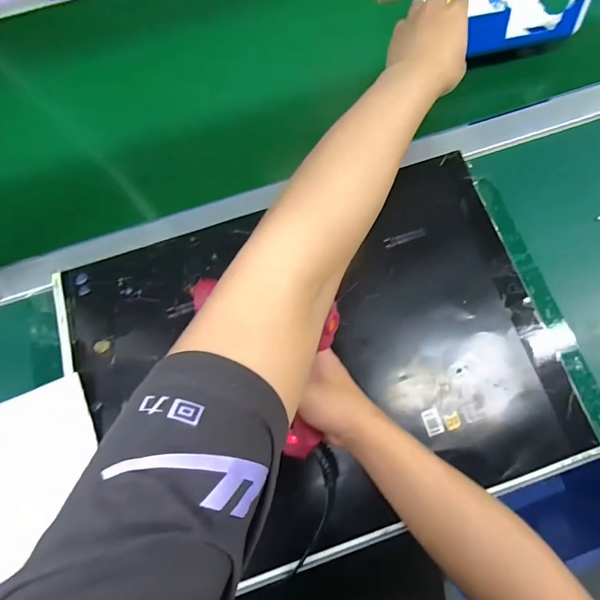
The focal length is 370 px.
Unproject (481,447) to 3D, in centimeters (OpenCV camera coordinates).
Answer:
(18.0, 14.4, 34.8)

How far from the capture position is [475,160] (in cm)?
41.7

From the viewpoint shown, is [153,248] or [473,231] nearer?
[473,231]

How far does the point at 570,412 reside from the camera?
1.126ft

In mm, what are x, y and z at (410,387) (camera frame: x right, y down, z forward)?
(116, 90, 373)

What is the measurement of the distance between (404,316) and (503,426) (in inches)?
5.76

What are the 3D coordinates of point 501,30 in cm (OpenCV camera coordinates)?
(24.1, -32.2, 40.3)

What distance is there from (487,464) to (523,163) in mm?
341

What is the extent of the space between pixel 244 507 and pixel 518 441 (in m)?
0.301

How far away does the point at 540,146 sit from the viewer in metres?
0.409

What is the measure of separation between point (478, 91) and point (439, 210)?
24.0 cm

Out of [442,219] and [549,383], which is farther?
[442,219]

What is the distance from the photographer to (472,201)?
411 millimetres

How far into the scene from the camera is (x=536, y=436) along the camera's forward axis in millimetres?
342

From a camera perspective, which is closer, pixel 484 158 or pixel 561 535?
pixel 484 158

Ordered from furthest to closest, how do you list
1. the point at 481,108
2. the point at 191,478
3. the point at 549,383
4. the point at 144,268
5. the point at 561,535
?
1. the point at 561,535
2. the point at 481,108
3. the point at 144,268
4. the point at 549,383
5. the point at 191,478

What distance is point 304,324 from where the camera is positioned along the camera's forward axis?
0.208 meters

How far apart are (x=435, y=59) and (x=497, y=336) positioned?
273 millimetres

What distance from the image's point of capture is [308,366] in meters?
0.215

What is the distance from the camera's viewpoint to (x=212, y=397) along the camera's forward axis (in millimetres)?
172

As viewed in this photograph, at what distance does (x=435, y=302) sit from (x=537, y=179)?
20.4 cm

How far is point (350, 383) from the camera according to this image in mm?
339

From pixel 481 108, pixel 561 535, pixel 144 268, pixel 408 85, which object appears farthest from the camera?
pixel 561 535
